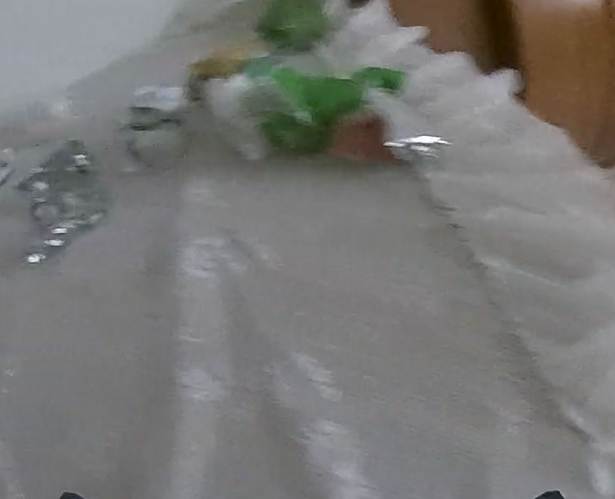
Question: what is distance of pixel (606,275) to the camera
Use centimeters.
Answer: 21.7cm

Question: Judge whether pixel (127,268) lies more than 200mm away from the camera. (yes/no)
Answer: yes

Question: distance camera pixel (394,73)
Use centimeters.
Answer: 33.2cm

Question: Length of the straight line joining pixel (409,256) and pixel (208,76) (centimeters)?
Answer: 24.2cm

